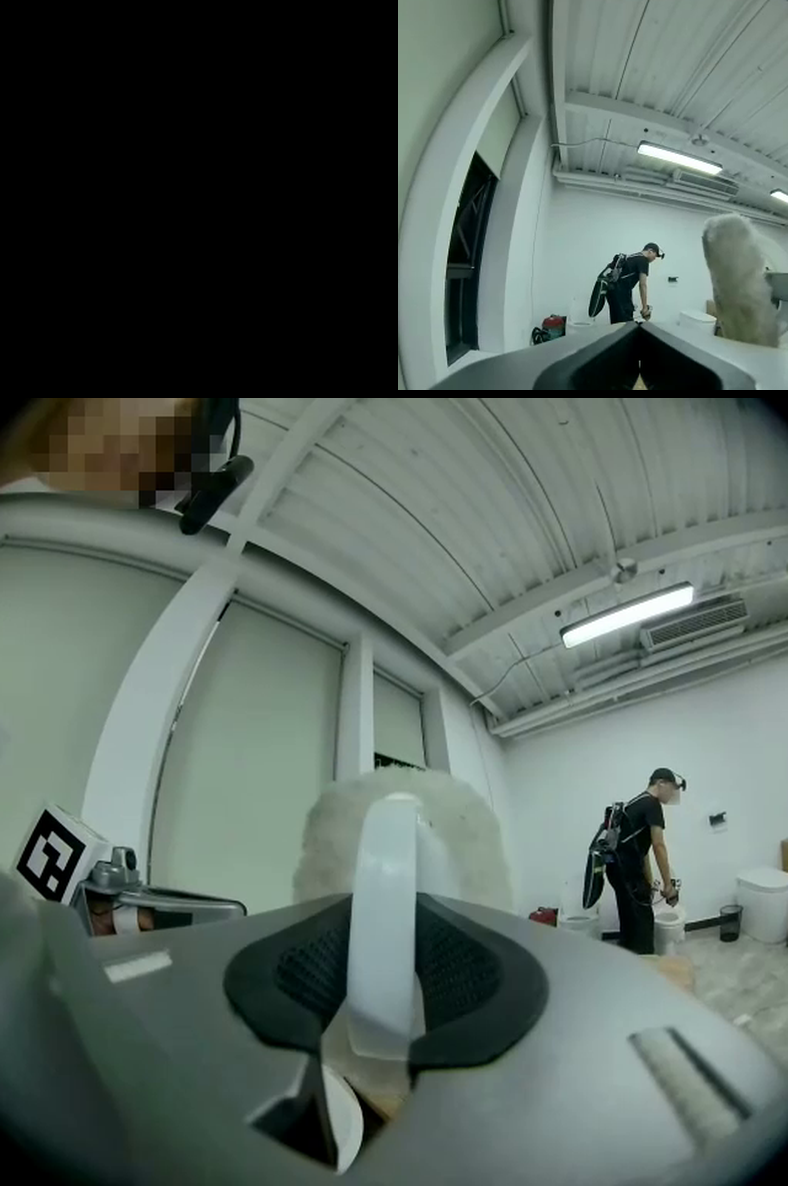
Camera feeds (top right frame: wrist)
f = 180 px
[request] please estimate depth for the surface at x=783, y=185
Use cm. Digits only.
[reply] 237.9
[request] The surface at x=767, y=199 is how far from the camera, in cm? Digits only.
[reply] 295.7
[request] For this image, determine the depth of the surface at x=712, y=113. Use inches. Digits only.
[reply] 71.0
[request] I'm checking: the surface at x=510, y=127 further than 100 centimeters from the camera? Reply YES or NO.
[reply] YES.
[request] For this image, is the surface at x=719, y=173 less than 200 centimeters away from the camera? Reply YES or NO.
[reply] NO.
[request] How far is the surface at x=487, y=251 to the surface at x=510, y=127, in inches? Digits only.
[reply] 43.6
